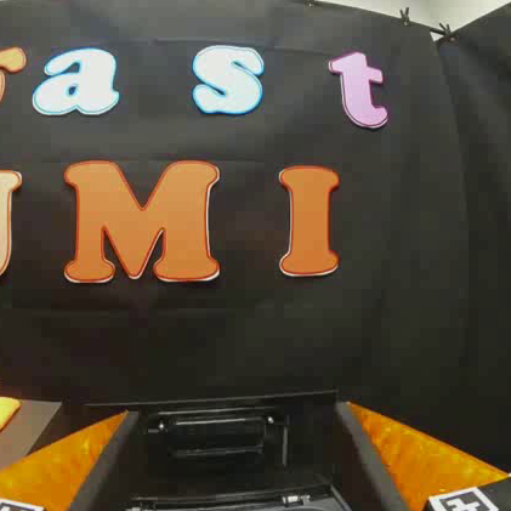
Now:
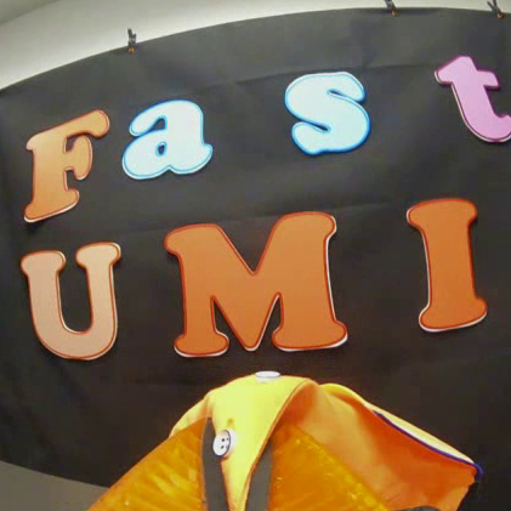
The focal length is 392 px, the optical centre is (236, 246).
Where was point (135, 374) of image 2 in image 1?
[22, 298]
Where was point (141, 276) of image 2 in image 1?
[38, 203]
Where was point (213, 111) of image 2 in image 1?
[125, 62]
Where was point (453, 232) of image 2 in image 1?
[316, 195]
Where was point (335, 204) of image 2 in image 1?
[220, 158]
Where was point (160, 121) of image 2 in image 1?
[75, 65]
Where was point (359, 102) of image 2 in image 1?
[257, 76]
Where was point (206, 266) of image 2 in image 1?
[101, 199]
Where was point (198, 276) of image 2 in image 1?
[92, 207]
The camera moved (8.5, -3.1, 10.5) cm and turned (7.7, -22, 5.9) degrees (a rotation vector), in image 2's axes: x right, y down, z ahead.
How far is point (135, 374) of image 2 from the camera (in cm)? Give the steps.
Same point in image 1: (22, 298)
Lens distortion: too large to triangulate
Depth by eye ≈ 82.6 cm
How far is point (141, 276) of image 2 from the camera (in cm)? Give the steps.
Same point in image 1: (38, 203)
Lens distortion: too large to triangulate
Depth by eye ≈ 85.8 cm
